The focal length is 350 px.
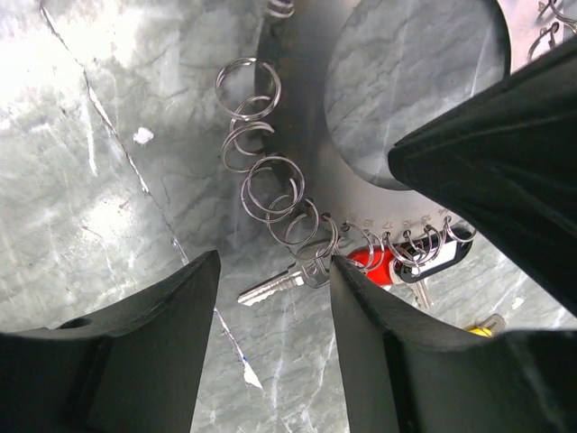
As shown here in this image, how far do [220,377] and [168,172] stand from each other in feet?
0.384

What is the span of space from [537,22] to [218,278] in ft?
0.572

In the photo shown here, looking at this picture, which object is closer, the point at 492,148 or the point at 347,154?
the point at 492,148

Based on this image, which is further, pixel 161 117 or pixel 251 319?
pixel 251 319

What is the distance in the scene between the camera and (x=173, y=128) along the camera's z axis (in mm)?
130

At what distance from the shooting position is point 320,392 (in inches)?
8.56

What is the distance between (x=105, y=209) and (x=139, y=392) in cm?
8.5

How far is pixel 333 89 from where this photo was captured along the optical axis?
13.9cm

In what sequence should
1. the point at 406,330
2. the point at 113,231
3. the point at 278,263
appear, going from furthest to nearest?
the point at 278,263 → the point at 113,231 → the point at 406,330

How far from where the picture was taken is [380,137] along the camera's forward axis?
0.504 feet

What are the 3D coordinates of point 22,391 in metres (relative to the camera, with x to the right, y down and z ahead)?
(-0.034, 0.022, 0.045)

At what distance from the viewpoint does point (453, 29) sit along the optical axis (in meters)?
0.141

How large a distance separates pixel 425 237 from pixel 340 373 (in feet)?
0.326

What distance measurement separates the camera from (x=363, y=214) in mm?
164

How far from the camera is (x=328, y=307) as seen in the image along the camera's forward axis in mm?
188

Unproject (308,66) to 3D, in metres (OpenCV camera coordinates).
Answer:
(0.008, -0.057, 0.131)

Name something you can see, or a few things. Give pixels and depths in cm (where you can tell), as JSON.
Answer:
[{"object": "red-tagged key", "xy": [270, 289], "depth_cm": 17.3}, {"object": "keyring", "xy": [302, 108]}]

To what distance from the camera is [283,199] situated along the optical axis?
0.154 m
